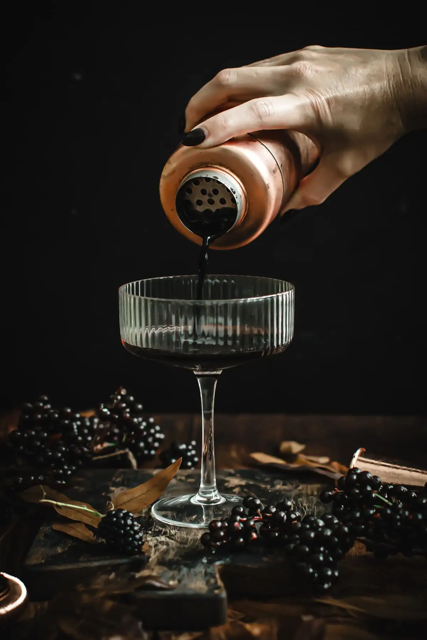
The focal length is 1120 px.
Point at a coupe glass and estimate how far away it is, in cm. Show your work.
Pixel: (205, 354)
Edge pixels: (190, 527), (211, 275)
Span in the image = sqrt((211 - 190)^2 + (527 - 275)^2) = 253 px
Actual span: about 15.4 cm
Depth = focal length * actual span / span in the image = 1120 * 15.4 / 253 = 68.2 cm
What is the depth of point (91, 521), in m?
0.674
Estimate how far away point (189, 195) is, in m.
0.667
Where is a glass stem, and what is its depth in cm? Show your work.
Pixel: (208, 443)
Edge pixels: (207, 376), (208, 504)
Span in the image = sqrt((208 - 207)^2 + (504 - 376)^2) = 128 px
Actual span: about 8.2 cm
Depth = focal length * actual span / span in the image = 1120 * 8.2 / 128 = 71.8 cm
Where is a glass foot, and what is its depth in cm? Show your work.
Pixel: (192, 511)
Edge pixels: (151, 513), (241, 504)
Span in the image = sqrt((241 - 151)^2 + (513 - 504)^2) = 90 px
Actual span: about 5.8 cm
Depth = focal length * actual span / span in the image = 1120 * 5.8 / 90 = 72.2 cm
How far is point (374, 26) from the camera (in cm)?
89.6
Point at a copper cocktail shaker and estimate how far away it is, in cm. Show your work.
Pixel: (235, 184)
Edge pixels: (164, 209), (316, 153)
Span in the image = sqrt((316 - 164)^2 + (209 - 153)^2) = 162 px
Actual span: about 9.7 cm
Depth = focal length * actual span / span in the image = 1120 * 9.7 / 162 = 67.1 cm
